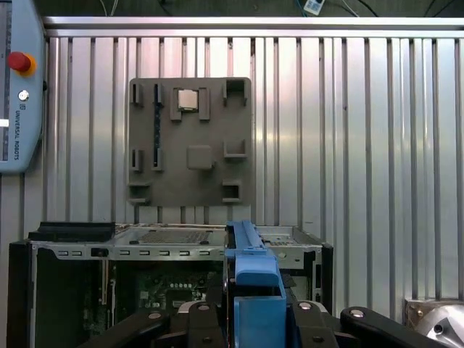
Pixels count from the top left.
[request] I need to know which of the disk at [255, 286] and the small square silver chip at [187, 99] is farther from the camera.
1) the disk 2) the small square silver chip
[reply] 2
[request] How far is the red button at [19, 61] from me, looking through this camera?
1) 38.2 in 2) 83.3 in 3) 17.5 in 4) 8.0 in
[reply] 3
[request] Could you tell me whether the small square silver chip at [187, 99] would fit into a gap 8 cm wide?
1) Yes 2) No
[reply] 1
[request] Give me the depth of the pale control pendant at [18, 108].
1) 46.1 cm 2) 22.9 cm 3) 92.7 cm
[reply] 1
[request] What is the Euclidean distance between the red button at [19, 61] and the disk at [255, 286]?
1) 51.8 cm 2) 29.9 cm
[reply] 1
